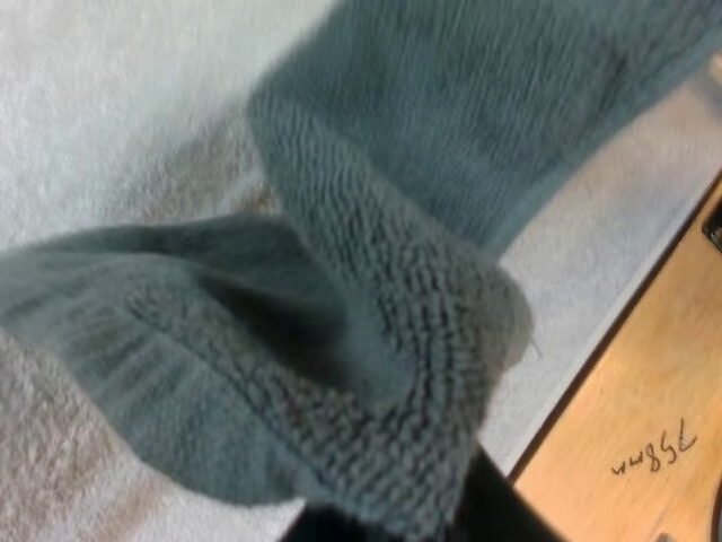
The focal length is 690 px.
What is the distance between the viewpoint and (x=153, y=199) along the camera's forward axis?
1.103 feet

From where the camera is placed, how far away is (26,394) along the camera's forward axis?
307 millimetres

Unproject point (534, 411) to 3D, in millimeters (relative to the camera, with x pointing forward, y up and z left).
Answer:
(394, -73, -91)

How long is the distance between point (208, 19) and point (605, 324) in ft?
0.931

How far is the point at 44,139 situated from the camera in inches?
12.71

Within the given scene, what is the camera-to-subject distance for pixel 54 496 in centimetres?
30.5

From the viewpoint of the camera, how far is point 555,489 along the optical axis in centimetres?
39.0

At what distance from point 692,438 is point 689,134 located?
19.9cm

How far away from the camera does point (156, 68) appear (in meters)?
0.345

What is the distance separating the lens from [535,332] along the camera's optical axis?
0.401m

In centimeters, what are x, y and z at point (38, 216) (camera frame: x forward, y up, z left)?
(31.8, 3.1, 15.4)

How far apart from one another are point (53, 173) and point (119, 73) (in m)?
0.059

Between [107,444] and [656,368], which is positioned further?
[656,368]

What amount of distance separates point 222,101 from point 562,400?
0.823 ft

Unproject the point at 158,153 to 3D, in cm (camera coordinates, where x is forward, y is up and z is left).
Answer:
(34.0, 6.4, 10.6)

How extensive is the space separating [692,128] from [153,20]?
345 millimetres

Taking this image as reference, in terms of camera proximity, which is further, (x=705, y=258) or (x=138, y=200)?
(x=705, y=258)

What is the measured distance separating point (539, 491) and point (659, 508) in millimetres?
83

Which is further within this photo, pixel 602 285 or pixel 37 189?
pixel 602 285

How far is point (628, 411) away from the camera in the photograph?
0.415 metres

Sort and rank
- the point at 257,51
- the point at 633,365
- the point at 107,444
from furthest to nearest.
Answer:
the point at 633,365
the point at 257,51
the point at 107,444

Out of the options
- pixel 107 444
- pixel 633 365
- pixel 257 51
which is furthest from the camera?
pixel 633 365

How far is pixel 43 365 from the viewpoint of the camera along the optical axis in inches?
12.25
